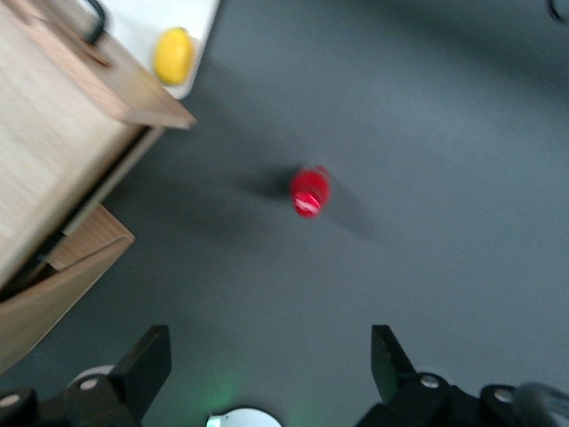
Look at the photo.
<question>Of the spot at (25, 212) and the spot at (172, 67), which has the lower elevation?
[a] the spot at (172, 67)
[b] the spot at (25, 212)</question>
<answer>a</answer>
